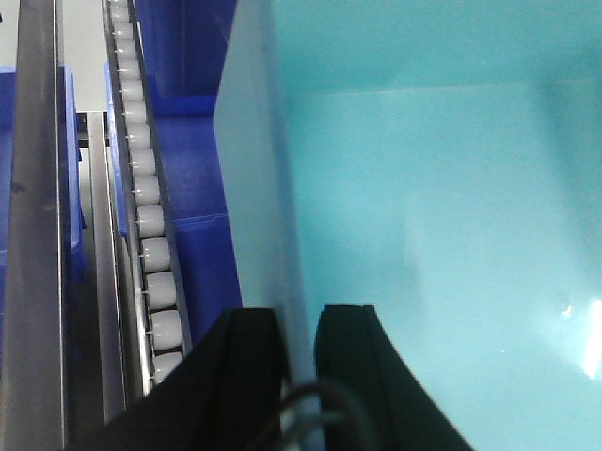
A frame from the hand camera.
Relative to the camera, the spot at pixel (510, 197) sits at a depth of 229 mm.
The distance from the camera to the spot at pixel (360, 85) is 217 mm.
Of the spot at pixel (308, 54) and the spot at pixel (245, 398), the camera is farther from the spot at pixel (308, 54).
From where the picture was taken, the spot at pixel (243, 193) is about 159 mm away.
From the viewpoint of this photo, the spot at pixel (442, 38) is 194 mm away.
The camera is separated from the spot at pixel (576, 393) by 218 mm.
